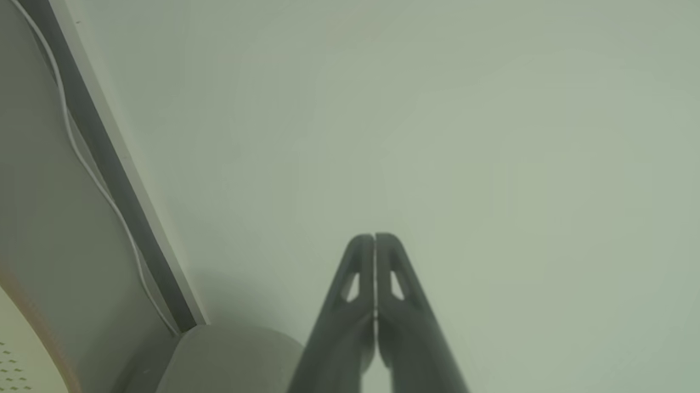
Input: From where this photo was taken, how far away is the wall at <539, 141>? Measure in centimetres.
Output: 63.1
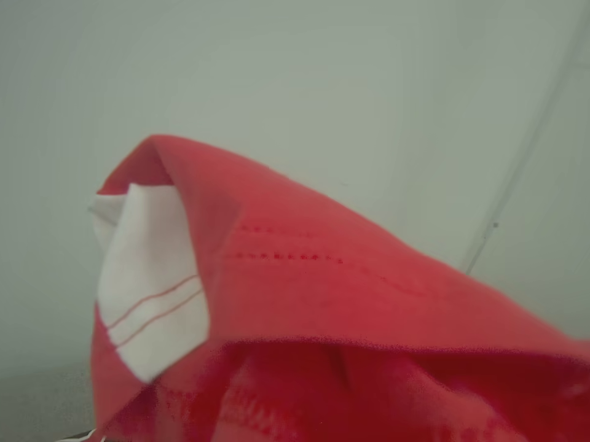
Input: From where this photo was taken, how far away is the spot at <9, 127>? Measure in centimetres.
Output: 33.6
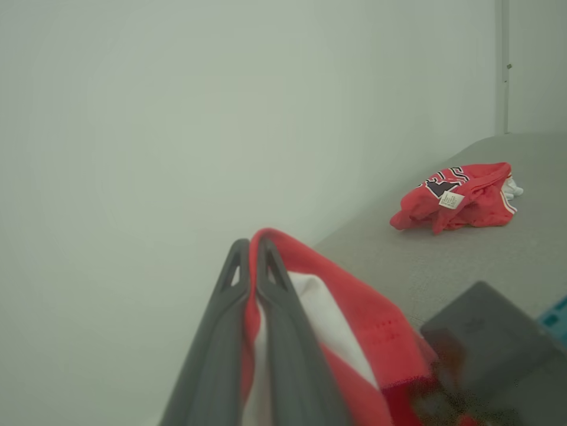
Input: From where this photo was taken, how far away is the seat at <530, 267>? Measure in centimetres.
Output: 42.7
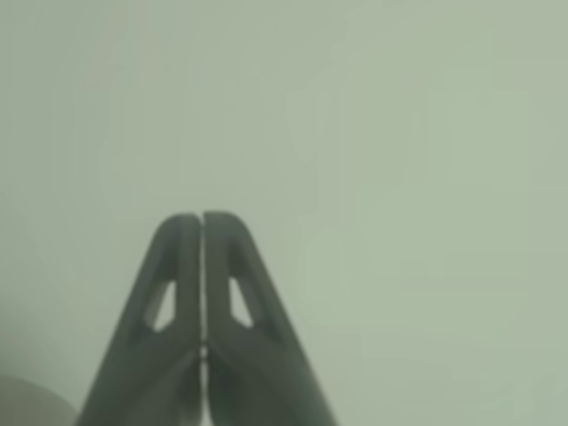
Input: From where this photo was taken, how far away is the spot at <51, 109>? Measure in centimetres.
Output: 68.4
